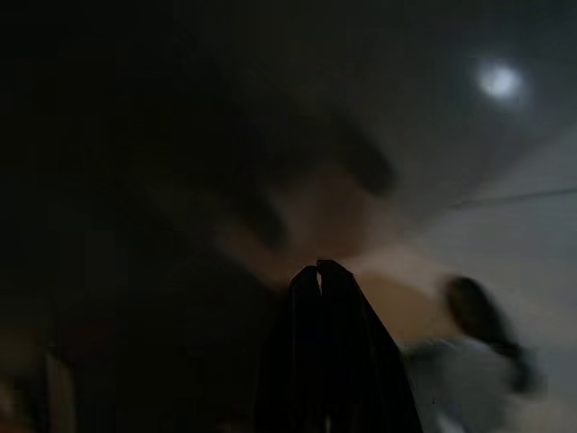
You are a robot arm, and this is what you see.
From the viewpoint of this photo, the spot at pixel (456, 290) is 58.0 centimetres away.
